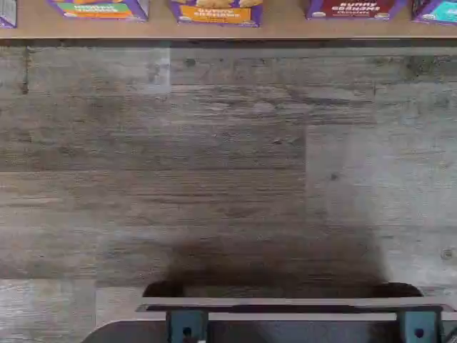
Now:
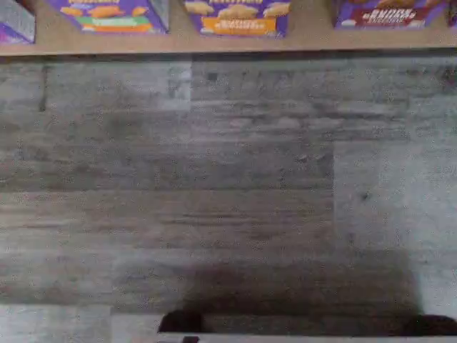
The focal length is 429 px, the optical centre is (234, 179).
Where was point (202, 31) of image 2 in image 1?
[181, 18]
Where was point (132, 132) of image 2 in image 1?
[114, 115]
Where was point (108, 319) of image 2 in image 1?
[92, 291]
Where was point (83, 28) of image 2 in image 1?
[66, 14]
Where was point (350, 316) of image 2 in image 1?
[319, 286]
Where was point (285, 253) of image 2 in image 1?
[260, 229]
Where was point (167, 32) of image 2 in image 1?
[146, 19]
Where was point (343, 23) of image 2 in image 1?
[314, 14]
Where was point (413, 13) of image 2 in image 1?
[378, 7]
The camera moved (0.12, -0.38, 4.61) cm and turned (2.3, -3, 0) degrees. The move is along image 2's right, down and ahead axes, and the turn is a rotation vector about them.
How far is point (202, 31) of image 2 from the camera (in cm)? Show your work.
In image 1: (181, 18)
Lens distortion: small
Without the rotation = (181, 18) rotated by (-2.3, 3, 0) degrees = (204, 38)
Shift in y = 38 − 31 = 7 px, too small to triangulate
Estimated depth ≈ 66.1 cm
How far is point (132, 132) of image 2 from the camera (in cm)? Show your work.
In image 1: (114, 115)
Lens distortion: small
Without the rotation = (114, 115) rotated by (-2.3, 3, 0) degrees = (138, 133)
Shift in x = 138 − 132 = 6 px, too small to triangulate
Estimated depth ≈ 76.9 cm
